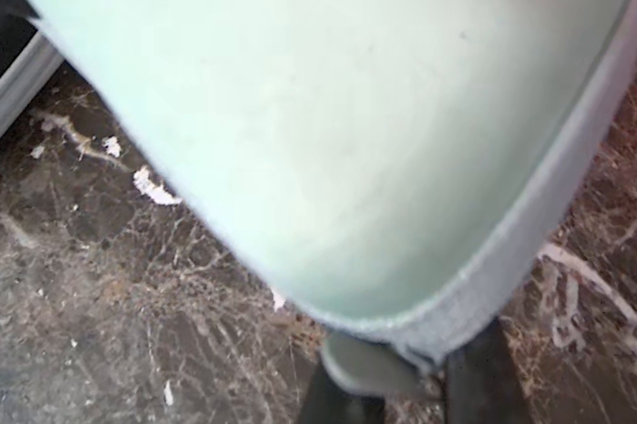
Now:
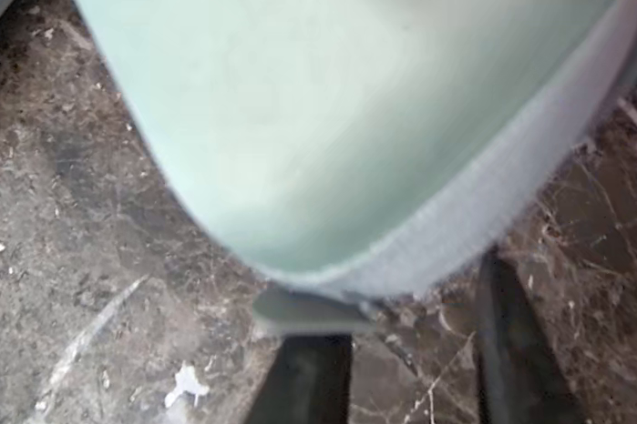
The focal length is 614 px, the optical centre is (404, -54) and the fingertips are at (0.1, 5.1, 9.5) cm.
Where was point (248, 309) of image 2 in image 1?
out of view
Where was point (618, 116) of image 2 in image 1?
[605, 305]
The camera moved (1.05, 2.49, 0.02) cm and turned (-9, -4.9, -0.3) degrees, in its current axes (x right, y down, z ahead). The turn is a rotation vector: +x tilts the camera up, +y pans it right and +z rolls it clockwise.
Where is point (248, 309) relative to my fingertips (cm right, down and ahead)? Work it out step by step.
Match in image 1: out of view, so can't triangulate
Depth ≈ 19.6 cm
Right of the camera ≈ -5.0 cm
Down from the camera ≈ 10.8 cm
From the fingertips = (right, down, depth) − fingertips = (-5.0, 10.8, 19.6) − (0.1, 5.1, 9.5) = (-5.1, 5.7, 10.1) cm
Between the fingers? no
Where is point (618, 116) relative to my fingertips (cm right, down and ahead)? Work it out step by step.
Match in image 1: (605, 305)
Lens distortion: small, but non-square pixels can throw off triangulation
Depth ≈ 21.5 cm
Right of the camera ≈ 7.5 cm
Down from the camera ≈ 5.5 cm
From the fingertips = (right, down, depth) − fingertips = (7.5, 5.5, 21.5) − (0.1, 5.1, 9.5) = (7.4, 0.4, 12.0) cm
Between the fingers? no
